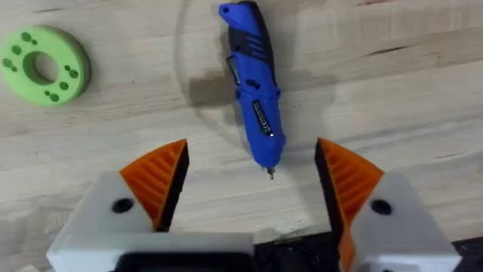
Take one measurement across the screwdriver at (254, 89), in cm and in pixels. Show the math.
Actual span ≈ 5.0 cm
Endpoints: (235, 93), (277, 85)
Span in the image = √((277 − 235)² + (93 − 85)²) = 43 px
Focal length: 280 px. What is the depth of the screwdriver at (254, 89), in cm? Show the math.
Depth = focal length × actual span / span in the image = 280 × 5.0 / 43 = 32.6 cm
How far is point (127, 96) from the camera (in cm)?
35.0
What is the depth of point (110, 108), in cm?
35.4
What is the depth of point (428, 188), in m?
0.437
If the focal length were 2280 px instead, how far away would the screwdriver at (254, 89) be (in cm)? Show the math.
Depth = focal length × actual span / span in the image = 2280 × 5.0 / 43 = 265.1 cm
